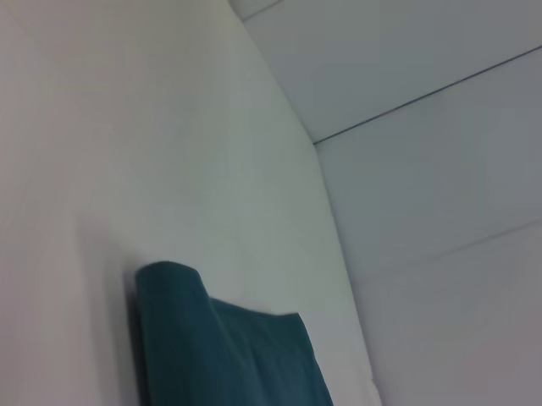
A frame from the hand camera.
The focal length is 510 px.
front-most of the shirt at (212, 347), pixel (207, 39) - the shirt at (212, 347)
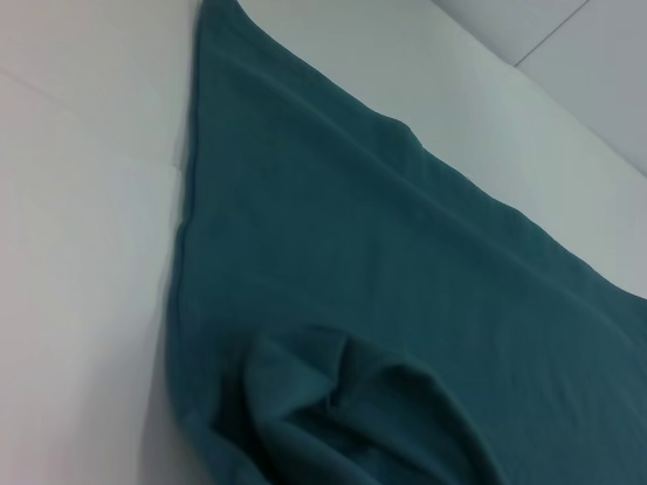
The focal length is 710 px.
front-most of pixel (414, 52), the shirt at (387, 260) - the shirt at (387, 260)
